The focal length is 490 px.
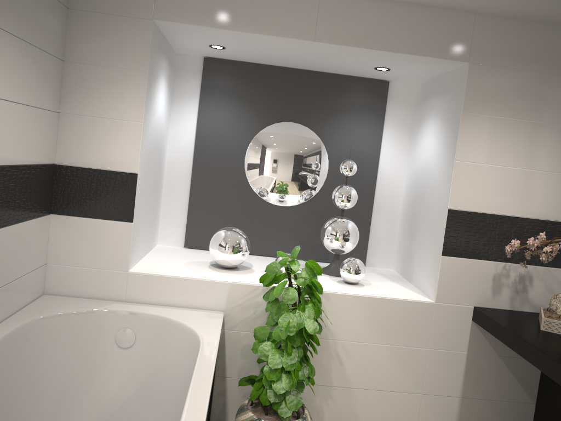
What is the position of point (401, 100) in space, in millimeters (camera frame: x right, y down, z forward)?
(902, -702, 3608)

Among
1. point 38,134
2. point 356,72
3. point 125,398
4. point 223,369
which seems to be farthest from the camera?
point 356,72

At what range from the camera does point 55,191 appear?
2680 mm

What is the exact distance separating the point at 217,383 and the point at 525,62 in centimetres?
256

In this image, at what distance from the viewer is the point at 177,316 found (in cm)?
261

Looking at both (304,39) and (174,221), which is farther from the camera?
(174,221)

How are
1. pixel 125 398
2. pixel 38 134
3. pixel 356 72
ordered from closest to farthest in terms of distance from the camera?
1. pixel 38 134
2. pixel 125 398
3. pixel 356 72

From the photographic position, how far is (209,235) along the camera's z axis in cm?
357

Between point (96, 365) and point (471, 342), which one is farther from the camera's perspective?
point (471, 342)

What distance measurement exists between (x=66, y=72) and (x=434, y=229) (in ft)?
7.59

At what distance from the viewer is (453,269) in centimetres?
285

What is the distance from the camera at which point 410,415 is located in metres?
2.90

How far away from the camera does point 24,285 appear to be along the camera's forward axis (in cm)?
246

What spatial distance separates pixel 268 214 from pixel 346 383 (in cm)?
130

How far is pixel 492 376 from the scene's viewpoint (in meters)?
2.92

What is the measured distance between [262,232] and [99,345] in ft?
4.63

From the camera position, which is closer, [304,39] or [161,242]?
[304,39]

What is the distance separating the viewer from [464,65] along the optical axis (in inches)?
111

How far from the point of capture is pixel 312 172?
355 cm

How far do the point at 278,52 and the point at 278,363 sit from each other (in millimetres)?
1865

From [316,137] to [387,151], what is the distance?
551mm

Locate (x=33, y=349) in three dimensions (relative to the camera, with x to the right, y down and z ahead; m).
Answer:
(-1.19, 0.74, 2.33)

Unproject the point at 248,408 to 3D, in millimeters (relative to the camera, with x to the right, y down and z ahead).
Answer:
(-165, 1124, 2549)
